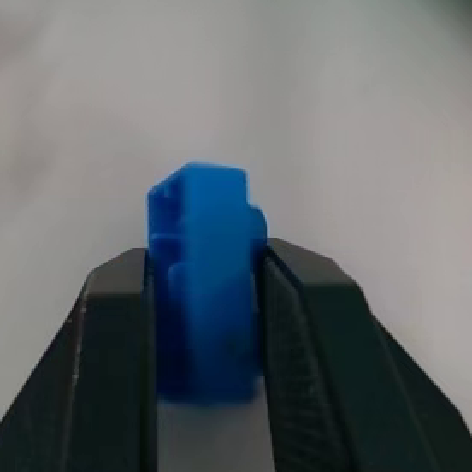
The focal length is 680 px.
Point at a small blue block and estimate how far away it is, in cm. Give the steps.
Pixel: (200, 274)
Edge pixels: (207, 165), (207, 406)
Size in the image = 406 − 165 = 241 px
True size ≈ 3.2 cm
Distance = focal length × true size / size in the image = 680 × 3.2 / 241 = 9.0 cm
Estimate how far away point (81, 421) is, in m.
0.063
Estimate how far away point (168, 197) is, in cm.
9.6
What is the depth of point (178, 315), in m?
0.087
